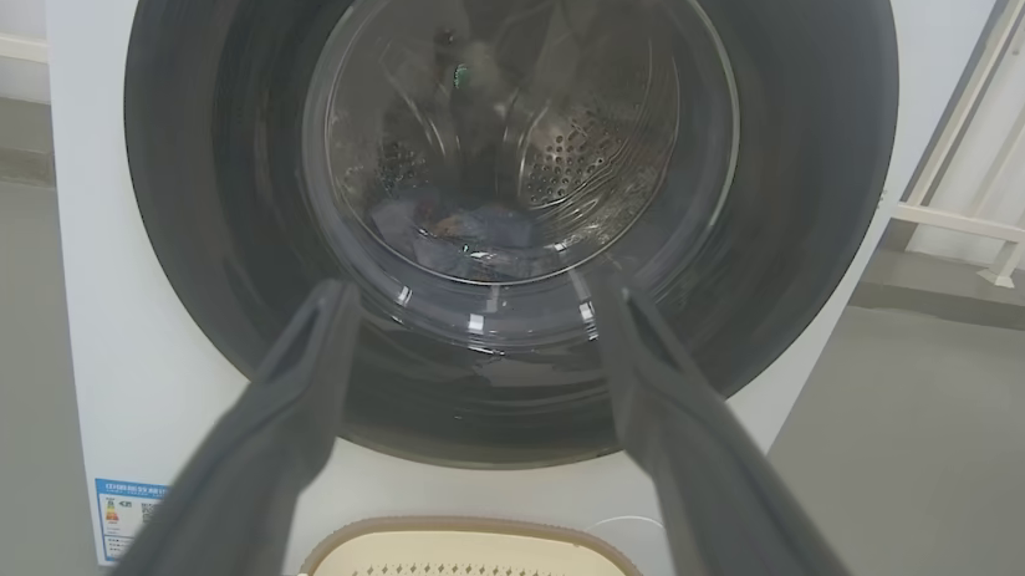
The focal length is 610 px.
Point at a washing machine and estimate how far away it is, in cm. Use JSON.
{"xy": [518, 13], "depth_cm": 39.9}
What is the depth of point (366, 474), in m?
0.541
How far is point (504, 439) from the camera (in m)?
0.488
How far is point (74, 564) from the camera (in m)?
0.544
